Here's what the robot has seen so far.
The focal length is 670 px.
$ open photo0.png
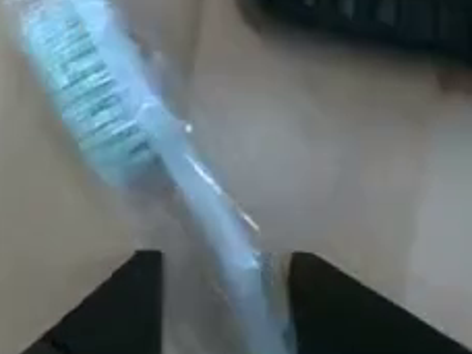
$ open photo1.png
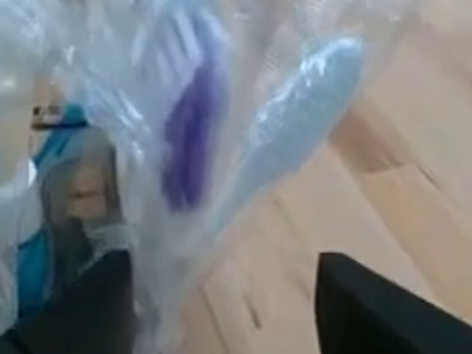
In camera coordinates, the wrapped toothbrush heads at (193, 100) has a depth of 10.8 cm.
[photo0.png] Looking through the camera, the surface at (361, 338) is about 7.6 cm away.
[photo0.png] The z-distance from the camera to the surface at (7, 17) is 10.6 cm.
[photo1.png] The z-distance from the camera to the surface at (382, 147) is 38.2 cm.
